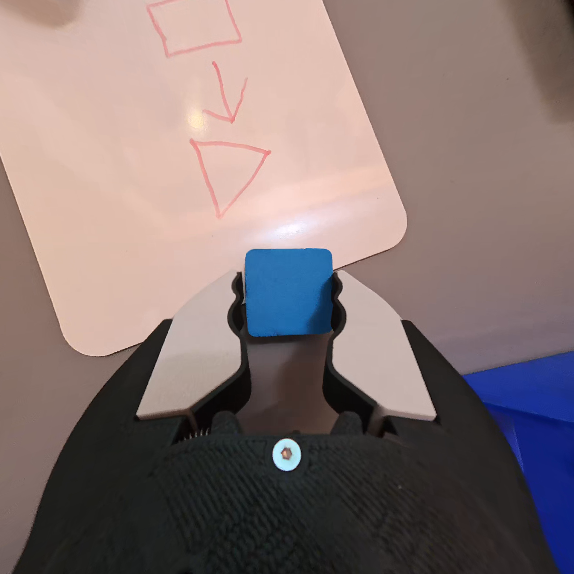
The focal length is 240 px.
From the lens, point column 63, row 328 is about 14.2 centimeters away.
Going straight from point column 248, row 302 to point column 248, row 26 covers 19.2 centimeters.
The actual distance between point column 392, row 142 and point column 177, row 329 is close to 18.7 centimeters.
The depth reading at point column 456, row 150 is 17.8 centimeters.
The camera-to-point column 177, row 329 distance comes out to 8.7 centimeters.
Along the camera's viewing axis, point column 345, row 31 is 17.5 centimeters out.
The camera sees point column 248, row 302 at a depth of 13.0 centimeters.
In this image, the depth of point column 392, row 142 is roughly 17.4 centimeters.
